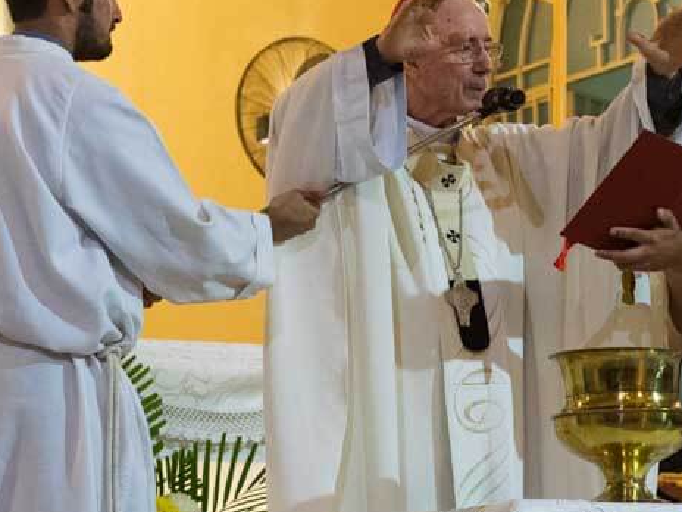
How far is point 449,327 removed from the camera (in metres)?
4.20

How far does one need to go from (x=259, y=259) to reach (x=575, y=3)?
5.63 metres

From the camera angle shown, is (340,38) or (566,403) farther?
(340,38)

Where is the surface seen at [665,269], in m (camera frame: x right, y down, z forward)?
(0.74, 0.03, 3.79)

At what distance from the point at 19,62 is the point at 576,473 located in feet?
5.59

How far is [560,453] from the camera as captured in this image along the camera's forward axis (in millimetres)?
4204

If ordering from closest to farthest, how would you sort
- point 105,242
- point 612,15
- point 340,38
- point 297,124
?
1. point 105,242
2. point 297,124
3. point 612,15
4. point 340,38

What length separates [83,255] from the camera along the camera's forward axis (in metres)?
3.38

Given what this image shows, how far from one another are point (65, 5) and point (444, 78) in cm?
110

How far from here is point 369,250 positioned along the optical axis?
4.13 metres

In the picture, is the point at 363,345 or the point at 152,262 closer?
the point at 152,262

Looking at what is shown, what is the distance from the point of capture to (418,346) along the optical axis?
4.18 m

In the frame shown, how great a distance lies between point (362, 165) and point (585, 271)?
2.21ft

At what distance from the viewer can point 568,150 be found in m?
4.41

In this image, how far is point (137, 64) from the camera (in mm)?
11488

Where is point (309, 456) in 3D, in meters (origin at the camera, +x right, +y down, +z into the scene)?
(-0.07, 0.48, 3.97)

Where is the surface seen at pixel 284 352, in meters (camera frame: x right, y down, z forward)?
(-0.14, 0.23, 4.05)

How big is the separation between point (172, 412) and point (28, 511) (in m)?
2.07

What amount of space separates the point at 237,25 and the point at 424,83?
6709 millimetres

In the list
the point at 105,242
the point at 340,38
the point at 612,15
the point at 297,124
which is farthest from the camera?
the point at 340,38

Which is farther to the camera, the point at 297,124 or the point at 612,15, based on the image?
the point at 612,15

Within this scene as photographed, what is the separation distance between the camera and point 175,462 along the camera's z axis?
4892 mm

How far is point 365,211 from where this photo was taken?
4.17m
